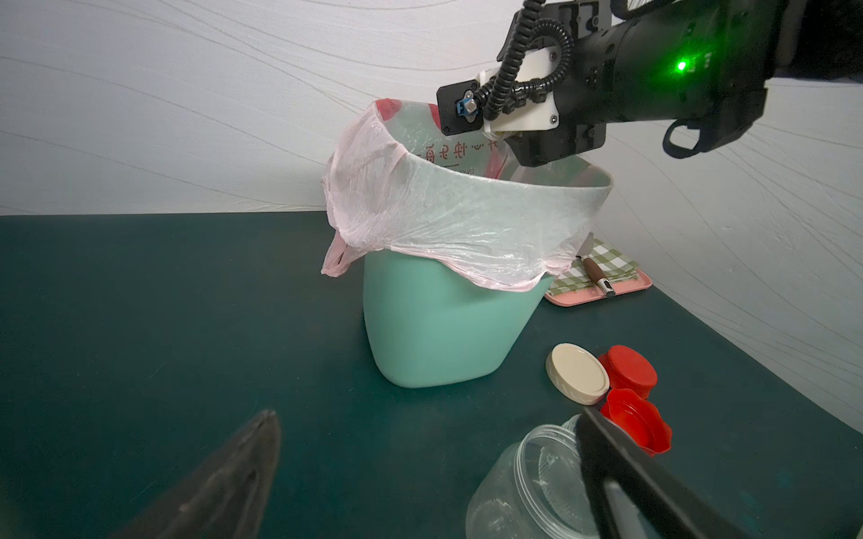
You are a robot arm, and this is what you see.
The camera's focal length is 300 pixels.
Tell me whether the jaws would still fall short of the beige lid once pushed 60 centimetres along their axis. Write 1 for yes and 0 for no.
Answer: 0
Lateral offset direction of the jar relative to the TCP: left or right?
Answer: right
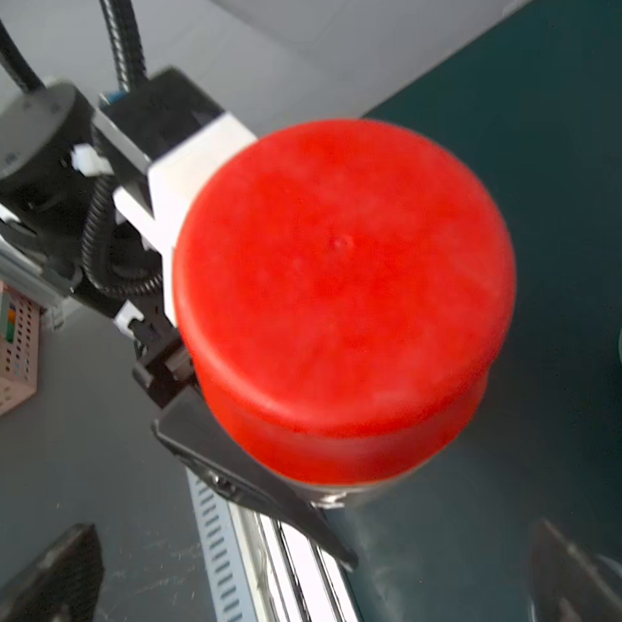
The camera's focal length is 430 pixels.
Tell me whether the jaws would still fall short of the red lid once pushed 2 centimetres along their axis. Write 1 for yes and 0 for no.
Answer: 0
